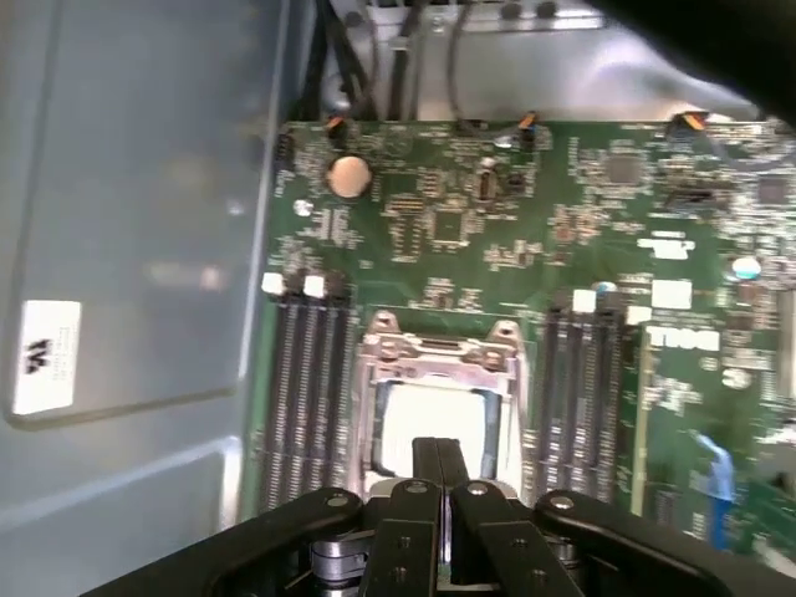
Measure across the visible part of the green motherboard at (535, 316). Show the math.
Physical span ≈ 16.3 cm
Endpoints: (522, 493), (551, 122)
Span in pixels = √((551 − 522)² + (493 − 122)²) = 372 px
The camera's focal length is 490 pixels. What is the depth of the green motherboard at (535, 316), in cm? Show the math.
Depth = focal length × physical span / span in pixels = 490 × 16.3 / 372 = 21.5 cm
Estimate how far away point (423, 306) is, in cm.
22.5
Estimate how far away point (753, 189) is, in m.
0.201
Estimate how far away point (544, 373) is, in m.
0.210
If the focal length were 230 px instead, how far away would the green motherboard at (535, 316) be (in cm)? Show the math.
Depth = focal length × physical span / span in pixels = 230 × 16.3 / 372 = 10.1 cm
